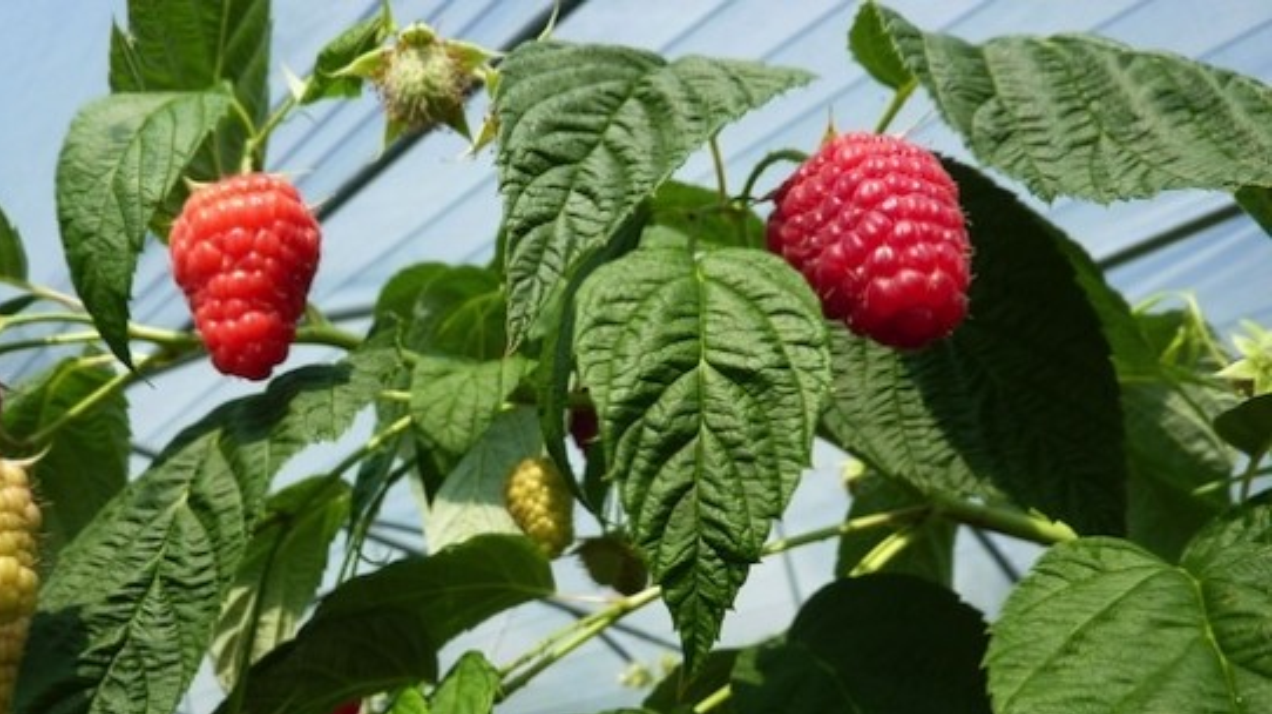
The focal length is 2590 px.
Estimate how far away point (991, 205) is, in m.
0.374
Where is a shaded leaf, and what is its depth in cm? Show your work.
Location: (702, 412)
Opposite edges: (698, 257), (707, 647)
Span in the image = sqrt((707 - 698)**2 + (647 - 257)**2) = 390 px
True span ~ 4.7 cm
Depth = focal length * true span / span in the image = 2590 * 4.7 / 390 = 31.2 cm
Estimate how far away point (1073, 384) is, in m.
0.364
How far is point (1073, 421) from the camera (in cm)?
36.3
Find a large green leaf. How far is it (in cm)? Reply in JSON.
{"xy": [141, 600], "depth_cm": 35.9}
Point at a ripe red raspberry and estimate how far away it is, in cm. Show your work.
Location: (876, 238)
Opposite edges: (815, 153), (946, 334)
Span in the image = sqrt((946 - 815)**2 + (334 - 153)**2) = 223 px
True span ~ 2.9 cm
Depth = focal length * true span / span in the image = 2590 * 2.9 / 223 = 33.7 cm
